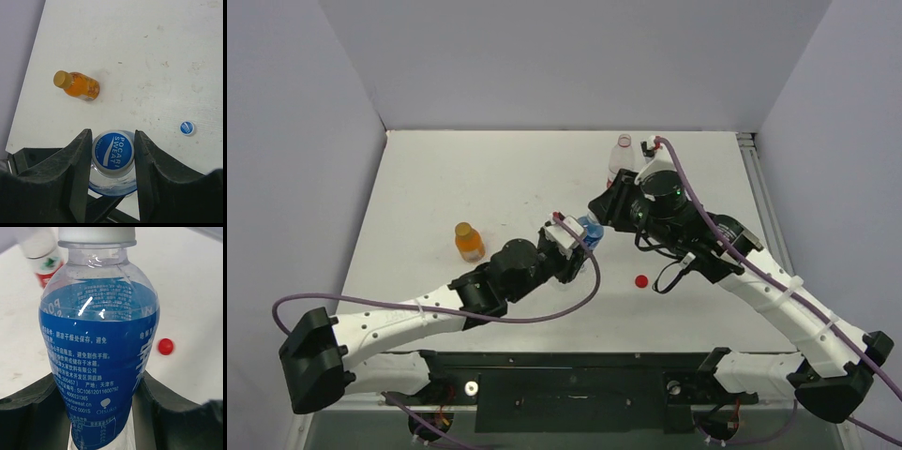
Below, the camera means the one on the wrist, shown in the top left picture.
**Do I correct left or right to get aligned with the orange-gold cap seen at (x=60, y=78)?
Options: left | right**
left

**Would the orange-gold cap seen at (x=60, y=78) remain out ahead of the end effector after it moves 54 cm forward?
Options: Yes | No**
No

**Checking: how far is the blue-and-white cap seen at (x=113, y=153) from my camera right now?
Options: 13.7 cm | 22.2 cm**
13.7 cm

